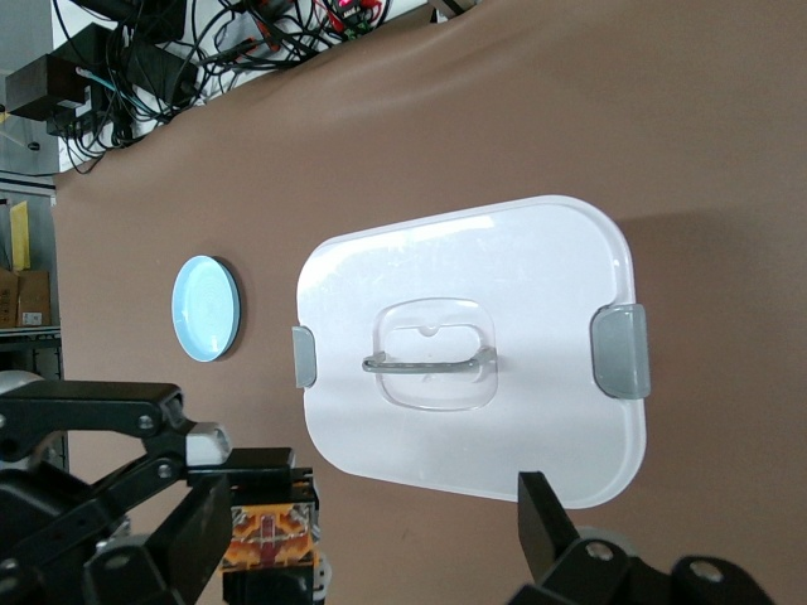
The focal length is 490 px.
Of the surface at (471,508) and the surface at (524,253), the surface at (471,508) is lower.
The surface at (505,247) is 153 mm above the tabletop.
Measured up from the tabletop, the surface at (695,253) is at 0 mm.
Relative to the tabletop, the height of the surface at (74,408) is 439 mm.
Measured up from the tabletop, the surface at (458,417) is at 154 mm.
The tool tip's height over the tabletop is 387 mm.
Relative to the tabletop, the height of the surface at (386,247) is 153 mm.
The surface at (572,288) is 154 mm above the tabletop.
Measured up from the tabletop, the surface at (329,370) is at 154 mm.
